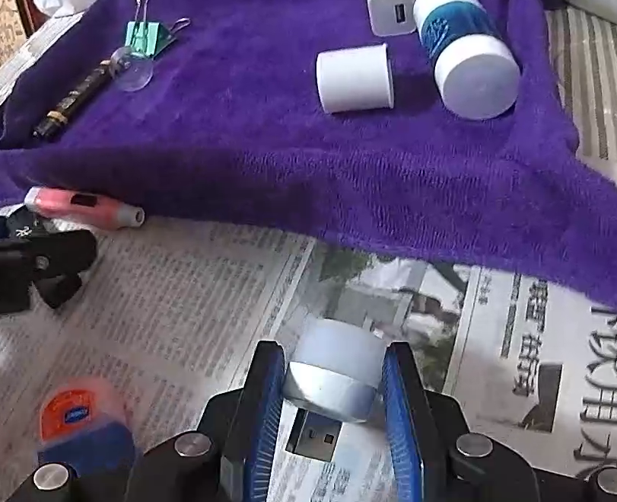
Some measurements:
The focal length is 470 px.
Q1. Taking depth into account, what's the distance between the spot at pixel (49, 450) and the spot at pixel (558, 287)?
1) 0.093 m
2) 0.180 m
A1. 2

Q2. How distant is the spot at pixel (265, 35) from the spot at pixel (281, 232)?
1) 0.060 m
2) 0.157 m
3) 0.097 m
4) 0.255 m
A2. 2

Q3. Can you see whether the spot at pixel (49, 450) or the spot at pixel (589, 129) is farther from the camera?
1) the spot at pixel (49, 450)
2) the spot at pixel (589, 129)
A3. 2

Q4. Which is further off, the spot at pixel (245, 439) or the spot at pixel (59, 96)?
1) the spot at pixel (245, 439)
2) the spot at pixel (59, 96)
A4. 2

